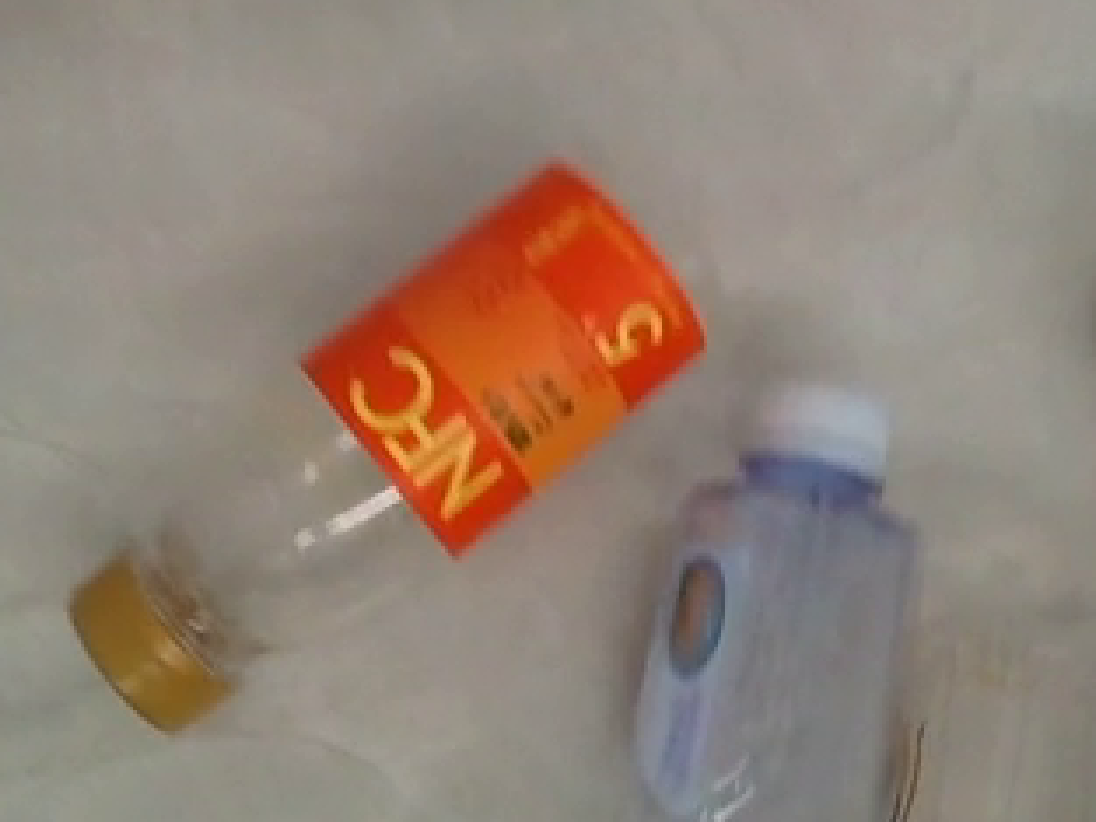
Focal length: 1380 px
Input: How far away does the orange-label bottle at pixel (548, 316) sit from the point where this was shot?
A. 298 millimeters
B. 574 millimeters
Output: A
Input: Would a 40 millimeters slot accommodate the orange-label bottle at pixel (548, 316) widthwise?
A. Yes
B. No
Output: B
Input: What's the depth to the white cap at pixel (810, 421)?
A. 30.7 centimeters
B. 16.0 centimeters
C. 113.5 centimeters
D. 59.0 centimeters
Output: A
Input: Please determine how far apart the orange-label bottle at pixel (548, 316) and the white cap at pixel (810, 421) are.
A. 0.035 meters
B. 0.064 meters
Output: B
